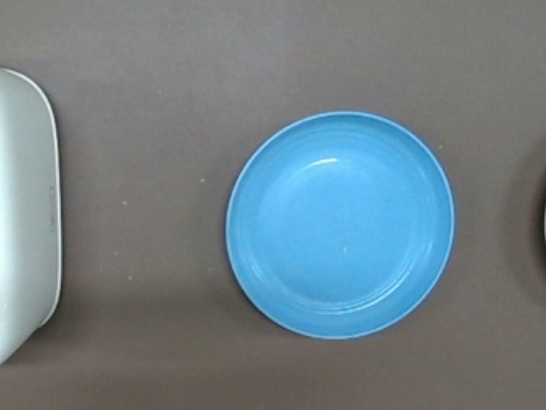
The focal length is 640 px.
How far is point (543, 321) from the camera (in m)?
0.59
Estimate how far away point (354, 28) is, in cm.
53.9
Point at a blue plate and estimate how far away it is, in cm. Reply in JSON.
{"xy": [341, 201], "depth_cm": 56.2}
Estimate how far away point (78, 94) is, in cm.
55.1
